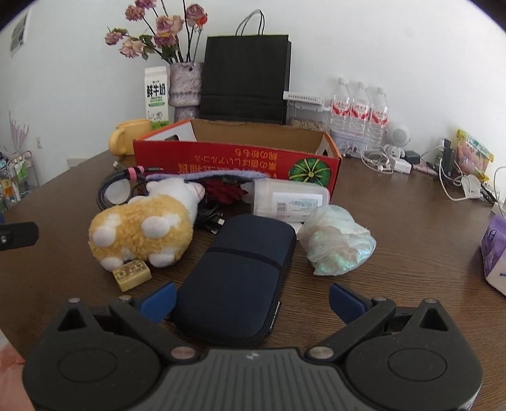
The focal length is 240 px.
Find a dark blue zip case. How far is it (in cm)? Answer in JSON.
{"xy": [240, 278], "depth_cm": 17.0}
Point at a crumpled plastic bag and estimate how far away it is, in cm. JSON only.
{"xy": [338, 240], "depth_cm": 18.7}
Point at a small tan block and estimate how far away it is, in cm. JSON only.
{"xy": [131, 274], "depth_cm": 18.2}
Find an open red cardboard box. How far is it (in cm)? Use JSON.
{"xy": [237, 162], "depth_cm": 32.9}
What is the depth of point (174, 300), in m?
0.132
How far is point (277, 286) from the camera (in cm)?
17.3
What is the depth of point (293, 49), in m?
0.578
